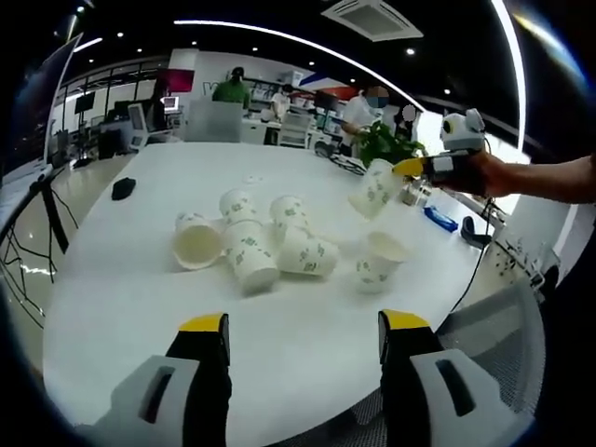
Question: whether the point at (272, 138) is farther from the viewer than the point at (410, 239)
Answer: Yes.

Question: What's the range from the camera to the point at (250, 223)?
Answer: 279mm.

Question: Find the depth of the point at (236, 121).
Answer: 1337mm.

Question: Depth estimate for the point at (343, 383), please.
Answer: 168mm.

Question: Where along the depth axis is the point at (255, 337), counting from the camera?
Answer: 202mm.

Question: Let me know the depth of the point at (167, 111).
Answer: 1824mm.

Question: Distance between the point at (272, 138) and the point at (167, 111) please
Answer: 1701mm.

